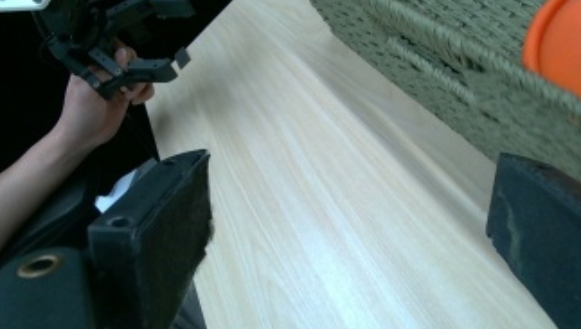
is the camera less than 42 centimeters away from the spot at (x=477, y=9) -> Yep.
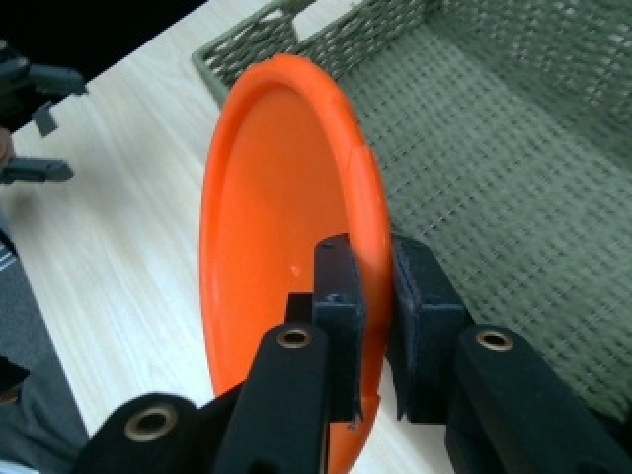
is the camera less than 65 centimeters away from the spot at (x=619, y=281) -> Yep.
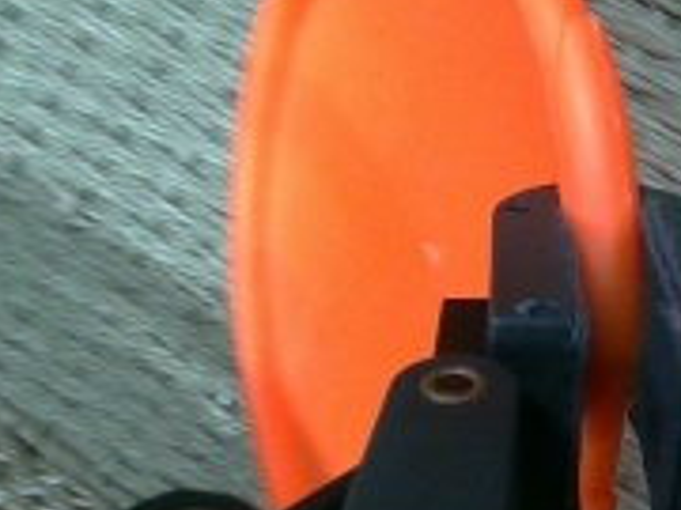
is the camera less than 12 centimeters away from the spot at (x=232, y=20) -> Nope.
